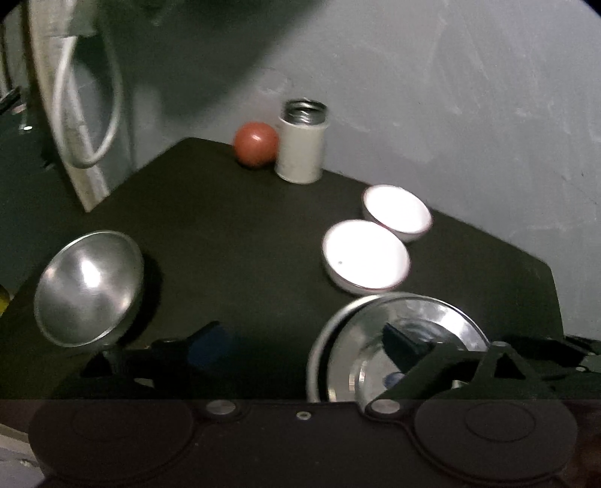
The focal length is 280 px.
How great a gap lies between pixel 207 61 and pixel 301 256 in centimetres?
34.3

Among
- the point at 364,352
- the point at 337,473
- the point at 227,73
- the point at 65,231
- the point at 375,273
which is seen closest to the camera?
the point at 337,473

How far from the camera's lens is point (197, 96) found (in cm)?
39.4

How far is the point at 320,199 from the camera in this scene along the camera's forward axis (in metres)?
0.358

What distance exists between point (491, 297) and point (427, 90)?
0.257 meters

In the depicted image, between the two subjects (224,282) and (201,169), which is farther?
(201,169)

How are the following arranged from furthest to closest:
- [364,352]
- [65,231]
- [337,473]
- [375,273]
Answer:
[65,231], [375,273], [364,352], [337,473]

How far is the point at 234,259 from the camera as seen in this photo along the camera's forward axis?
27.8 centimetres

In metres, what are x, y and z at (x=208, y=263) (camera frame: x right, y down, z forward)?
(-0.097, 0.006, 0.271)

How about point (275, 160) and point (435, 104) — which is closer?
point (435, 104)

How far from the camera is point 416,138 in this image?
322 millimetres

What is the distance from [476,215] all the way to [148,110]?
62.1 centimetres

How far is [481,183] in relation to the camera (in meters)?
0.319

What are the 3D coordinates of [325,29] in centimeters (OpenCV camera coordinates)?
(2.5, -28.0, 26.0)

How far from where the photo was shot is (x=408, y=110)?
0.988 ft

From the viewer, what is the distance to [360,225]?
0.913 ft

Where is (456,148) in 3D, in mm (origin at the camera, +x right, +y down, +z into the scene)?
(195, -140, 306)

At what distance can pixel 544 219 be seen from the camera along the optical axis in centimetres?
29.8

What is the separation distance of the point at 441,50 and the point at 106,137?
1.945 ft

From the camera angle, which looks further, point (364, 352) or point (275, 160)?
point (275, 160)

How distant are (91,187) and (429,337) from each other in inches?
28.59

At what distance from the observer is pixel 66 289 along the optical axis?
202mm

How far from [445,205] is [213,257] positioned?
318 mm
